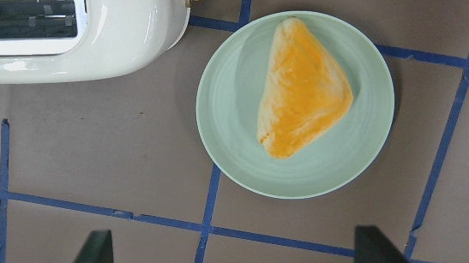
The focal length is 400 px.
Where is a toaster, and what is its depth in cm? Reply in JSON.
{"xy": [98, 17], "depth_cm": 25.9}
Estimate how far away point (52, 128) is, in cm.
44.7
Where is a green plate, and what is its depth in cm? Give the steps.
Location: (335, 157)
Edges: (196, 104), (393, 104)
Size in the image = 393 - 196 = 197 px
True size ≈ 20.1 cm
Depth = focal length × true size / size in the image = 400 × 20.1 / 197 = 40.8 cm
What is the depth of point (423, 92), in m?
0.414
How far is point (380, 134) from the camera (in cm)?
41.3
